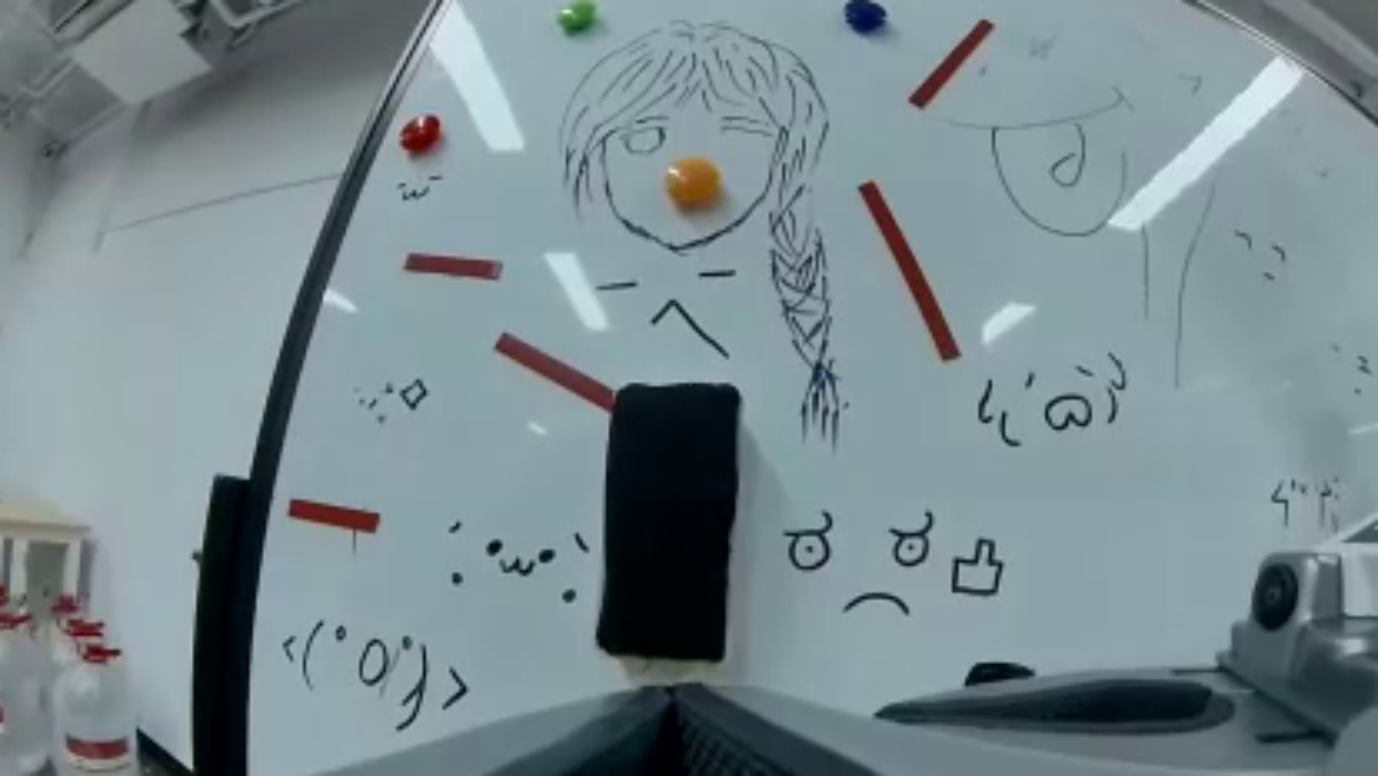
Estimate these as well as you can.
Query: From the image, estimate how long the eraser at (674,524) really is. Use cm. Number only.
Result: 11.1
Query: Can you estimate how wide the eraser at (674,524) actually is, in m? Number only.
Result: 0.053
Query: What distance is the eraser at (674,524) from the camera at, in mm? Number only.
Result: 195
